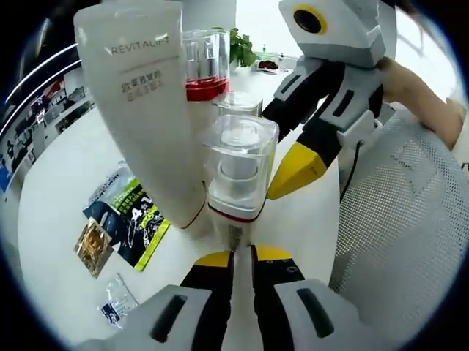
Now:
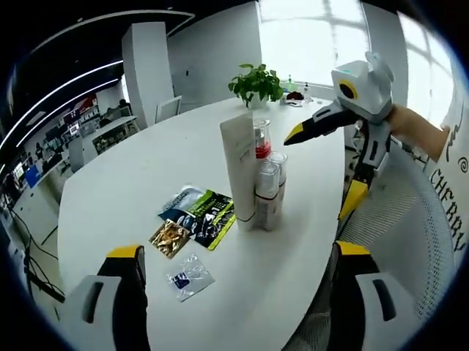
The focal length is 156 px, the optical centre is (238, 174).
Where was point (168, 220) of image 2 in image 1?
[90, 219]
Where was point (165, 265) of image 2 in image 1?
[92, 288]
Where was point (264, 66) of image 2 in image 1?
[236, 30]
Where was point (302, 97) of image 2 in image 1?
[276, 66]
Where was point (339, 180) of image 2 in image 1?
hidden
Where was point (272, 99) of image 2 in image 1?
[243, 65]
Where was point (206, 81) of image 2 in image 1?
hidden
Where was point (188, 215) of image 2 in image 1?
[112, 211]
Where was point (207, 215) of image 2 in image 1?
[134, 211]
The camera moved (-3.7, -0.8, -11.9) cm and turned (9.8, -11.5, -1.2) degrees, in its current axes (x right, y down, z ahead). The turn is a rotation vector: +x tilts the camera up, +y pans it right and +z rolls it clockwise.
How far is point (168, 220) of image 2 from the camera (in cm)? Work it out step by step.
Same point in image 1: (90, 219)
Lens distortion: too large to triangulate
Depth by eye ~ 28.2 cm
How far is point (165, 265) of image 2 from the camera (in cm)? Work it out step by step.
Same point in image 1: (92, 288)
Lens distortion: too large to triangulate
Depth by eye ~ 20.4 cm
